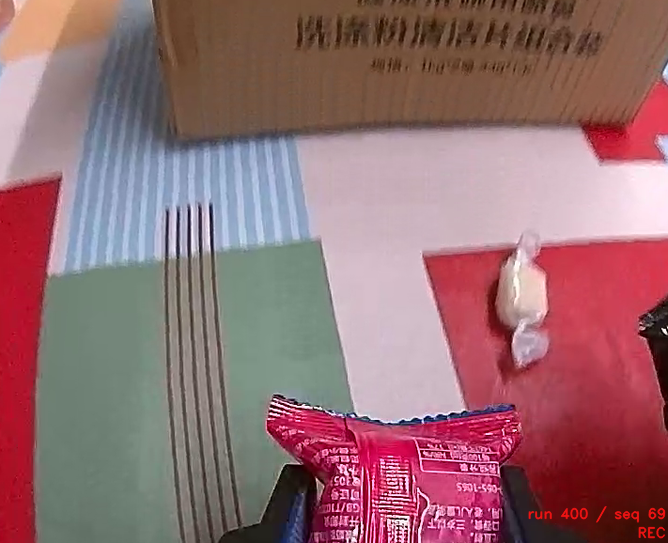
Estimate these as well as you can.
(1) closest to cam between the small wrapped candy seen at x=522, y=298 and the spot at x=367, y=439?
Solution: The spot at x=367, y=439.
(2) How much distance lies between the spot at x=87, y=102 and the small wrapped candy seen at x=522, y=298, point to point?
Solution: Straight line: 225 mm.
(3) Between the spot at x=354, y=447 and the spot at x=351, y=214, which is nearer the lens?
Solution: The spot at x=354, y=447.
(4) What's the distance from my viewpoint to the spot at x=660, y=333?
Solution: The spot at x=660, y=333 sits about 115 mm away.
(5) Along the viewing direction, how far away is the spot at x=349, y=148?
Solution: Roughly 248 mm from the viewpoint.
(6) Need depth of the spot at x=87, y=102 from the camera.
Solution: About 266 mm from the camera.
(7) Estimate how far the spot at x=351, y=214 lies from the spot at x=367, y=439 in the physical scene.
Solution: Around 134 mm.
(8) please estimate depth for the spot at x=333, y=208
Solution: Its depth is about 229 mm.
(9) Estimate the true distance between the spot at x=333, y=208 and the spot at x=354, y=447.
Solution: Somewhere around 139 mm.
